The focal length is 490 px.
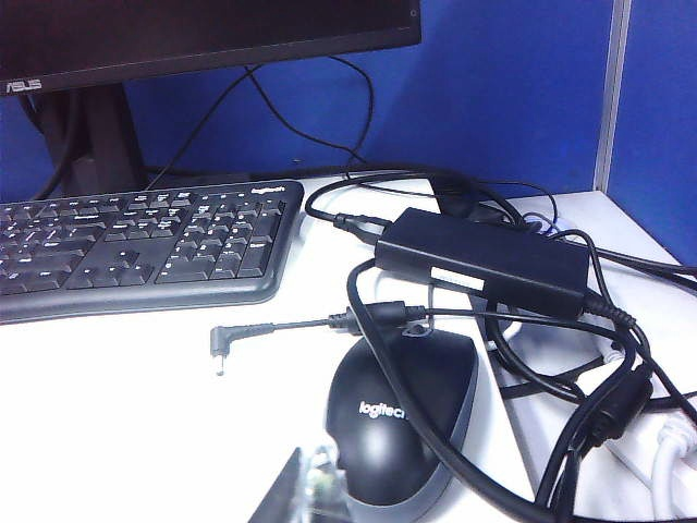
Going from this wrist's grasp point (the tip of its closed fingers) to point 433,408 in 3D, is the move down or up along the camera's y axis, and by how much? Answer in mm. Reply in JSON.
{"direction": "down", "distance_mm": 21}

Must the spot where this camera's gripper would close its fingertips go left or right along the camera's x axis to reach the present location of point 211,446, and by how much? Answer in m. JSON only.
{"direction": "left", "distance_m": 0.058}

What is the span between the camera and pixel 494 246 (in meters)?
0.333

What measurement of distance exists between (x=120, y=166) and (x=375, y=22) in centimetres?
27.2

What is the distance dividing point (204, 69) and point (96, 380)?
9.38 inches

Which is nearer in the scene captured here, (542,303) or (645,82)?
(542,303)

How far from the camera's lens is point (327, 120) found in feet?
1.802

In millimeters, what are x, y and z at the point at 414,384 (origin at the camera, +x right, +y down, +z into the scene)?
(25, 51, 204)

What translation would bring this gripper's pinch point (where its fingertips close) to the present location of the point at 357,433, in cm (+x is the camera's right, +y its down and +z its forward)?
(1.0, 3.0, 9.6)

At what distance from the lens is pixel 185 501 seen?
209mm

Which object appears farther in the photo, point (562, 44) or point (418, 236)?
point (562, 44)

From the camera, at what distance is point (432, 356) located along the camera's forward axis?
0.219 meters

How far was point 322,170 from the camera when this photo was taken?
1.854ft

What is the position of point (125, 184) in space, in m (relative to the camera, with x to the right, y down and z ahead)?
(-0.219, -0.072, 0.476)

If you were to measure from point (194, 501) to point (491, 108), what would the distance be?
47.9 cm

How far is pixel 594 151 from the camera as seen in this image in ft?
1.862

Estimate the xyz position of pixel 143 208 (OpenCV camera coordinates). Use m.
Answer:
(-0.182, -0.044, 0.427)

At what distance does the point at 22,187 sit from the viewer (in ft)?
1.907

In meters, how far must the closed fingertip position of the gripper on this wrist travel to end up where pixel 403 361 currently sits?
0.125

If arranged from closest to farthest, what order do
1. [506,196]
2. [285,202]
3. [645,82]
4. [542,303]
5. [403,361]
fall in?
[403,361] → [542,303] → [285,202] → [645,82] → [506,196]

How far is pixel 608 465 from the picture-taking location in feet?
0.851

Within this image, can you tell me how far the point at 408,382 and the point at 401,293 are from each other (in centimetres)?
12.9

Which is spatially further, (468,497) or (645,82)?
(645,82)

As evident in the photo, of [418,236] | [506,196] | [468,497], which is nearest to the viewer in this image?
[468,497]

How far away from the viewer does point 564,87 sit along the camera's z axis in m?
0.532

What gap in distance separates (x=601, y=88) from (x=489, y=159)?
13.4 centimetres

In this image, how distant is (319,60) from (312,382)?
37.4 cm
